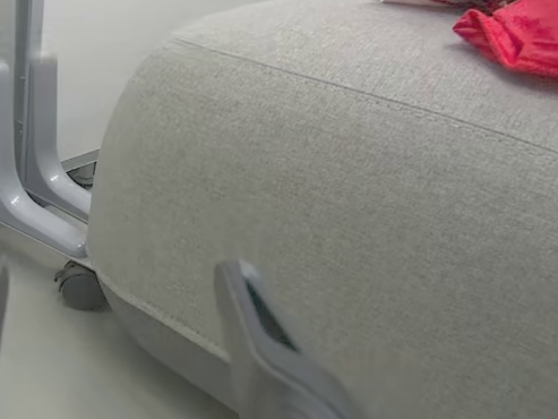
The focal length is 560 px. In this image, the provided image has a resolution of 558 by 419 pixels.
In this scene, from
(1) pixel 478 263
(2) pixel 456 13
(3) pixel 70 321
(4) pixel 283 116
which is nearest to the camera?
(1) pixel 478 263

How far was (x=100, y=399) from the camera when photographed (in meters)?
0.50

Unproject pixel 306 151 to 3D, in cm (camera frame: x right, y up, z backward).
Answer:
(1.5, 3.6, -35.8)

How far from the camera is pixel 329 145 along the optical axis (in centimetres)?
35.4

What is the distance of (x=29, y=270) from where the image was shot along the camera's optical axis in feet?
2.07

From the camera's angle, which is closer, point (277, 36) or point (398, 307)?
point (398, 307)

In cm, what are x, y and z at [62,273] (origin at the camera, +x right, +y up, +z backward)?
(-24.1, -7.2, -59.1)

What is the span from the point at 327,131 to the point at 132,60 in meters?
0.51

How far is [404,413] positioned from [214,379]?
0.520 feet

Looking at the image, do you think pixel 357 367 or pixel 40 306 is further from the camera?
pixel 40 306

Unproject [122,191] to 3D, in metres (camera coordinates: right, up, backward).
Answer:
(-0.124, 0.015, -0.434)

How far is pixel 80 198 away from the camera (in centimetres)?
66.7

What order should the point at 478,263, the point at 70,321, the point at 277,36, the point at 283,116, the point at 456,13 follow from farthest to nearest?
1. the point at 70,321
2. the point at 456,13
3. the point at 277,36
4. the point at 283,116
5. the point at 478,263

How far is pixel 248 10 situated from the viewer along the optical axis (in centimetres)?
45.2

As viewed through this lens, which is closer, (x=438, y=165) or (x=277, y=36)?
(x=438, y=165)

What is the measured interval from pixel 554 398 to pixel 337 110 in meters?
0.20

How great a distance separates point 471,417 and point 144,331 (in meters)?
0.26

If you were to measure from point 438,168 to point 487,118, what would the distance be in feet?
0.12

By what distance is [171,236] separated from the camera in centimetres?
41.6

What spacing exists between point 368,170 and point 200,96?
0.407 feet

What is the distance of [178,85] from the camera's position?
40.0 centimetres

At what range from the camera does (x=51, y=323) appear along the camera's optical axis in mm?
565

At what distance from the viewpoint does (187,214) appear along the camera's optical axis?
403 millimetres
